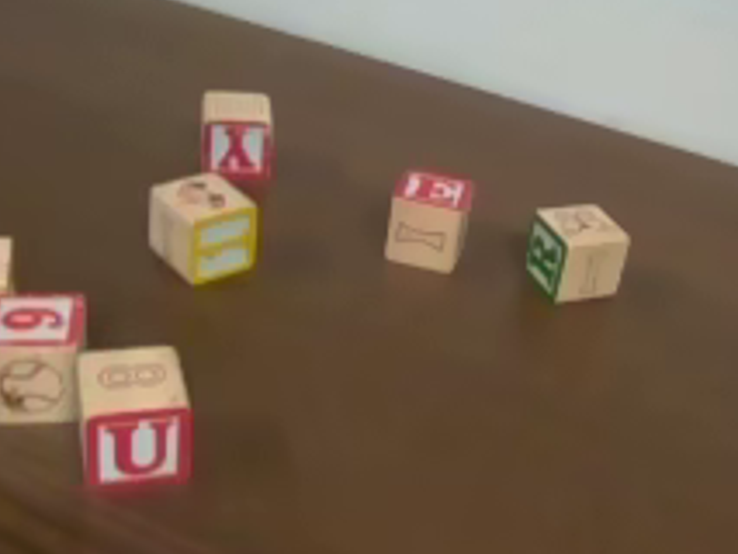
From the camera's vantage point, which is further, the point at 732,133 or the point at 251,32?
the point at 251,32

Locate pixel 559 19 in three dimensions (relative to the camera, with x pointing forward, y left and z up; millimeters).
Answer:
(619, -108, 145)

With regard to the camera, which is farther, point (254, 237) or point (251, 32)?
point (251, 32)

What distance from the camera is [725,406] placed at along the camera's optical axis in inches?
16.59

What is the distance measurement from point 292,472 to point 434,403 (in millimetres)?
62

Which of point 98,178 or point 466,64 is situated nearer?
point 98,178

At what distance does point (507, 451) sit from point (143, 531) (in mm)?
122

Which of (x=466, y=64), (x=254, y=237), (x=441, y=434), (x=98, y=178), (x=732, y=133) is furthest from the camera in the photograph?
(x=466, y=64)

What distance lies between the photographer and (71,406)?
37.3 centimetres

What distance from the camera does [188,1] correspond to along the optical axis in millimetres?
721

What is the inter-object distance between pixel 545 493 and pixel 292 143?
0.850ft

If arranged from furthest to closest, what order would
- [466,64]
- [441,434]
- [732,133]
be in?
[466,64]
[732,133]
[441,434]

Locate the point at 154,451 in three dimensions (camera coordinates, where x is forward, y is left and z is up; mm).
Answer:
(347, 63, -52)

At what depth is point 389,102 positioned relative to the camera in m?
0.625

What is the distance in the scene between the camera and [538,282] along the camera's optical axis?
1.553ft

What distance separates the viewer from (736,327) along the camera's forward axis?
0.468 meters

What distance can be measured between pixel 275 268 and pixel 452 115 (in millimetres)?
194

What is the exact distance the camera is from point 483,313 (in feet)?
1.500

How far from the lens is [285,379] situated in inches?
15.99

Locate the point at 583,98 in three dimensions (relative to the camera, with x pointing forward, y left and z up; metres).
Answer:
(0.634, -0.124, 0.103)

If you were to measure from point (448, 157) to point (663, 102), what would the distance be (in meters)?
0.135

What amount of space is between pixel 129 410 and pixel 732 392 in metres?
0.229

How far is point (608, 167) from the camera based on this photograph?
1.929ft
